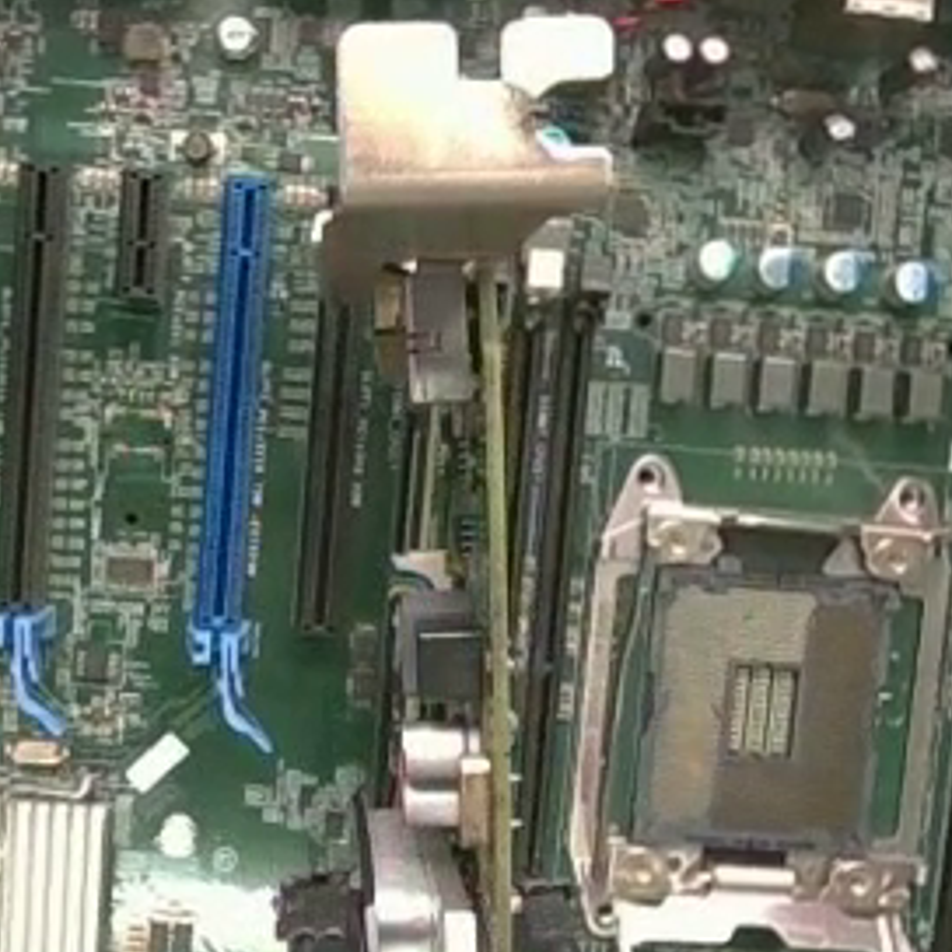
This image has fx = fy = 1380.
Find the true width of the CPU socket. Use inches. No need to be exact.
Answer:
3 inches
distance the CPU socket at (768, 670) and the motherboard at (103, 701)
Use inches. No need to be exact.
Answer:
6 inches
